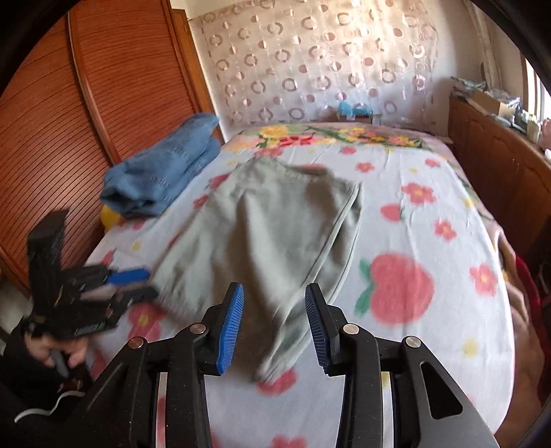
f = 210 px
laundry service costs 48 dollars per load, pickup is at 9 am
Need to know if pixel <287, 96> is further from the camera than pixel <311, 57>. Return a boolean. True
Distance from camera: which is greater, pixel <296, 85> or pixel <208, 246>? Pixel <296, 85>.
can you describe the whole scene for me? it's a bedroom seen from above a bed with a white floral sheet. some clothing is spread out on the bed, with a folded blue piece off to the left. a hand is holding a black device with blue tips on the left, and there's wooden furniture on both sides.
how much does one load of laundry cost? one load costs 48 dollars.
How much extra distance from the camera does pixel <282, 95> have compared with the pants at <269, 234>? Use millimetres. About 1450 millimeters.
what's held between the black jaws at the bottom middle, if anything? nothing clearly, the jaws are open
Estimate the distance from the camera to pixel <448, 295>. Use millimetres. About 173 millimeters.
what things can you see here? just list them bed with floral sheet, grey-green pants, folded blue denim, black grippers with blue tips, a hand, wooden furniture, padded headboard
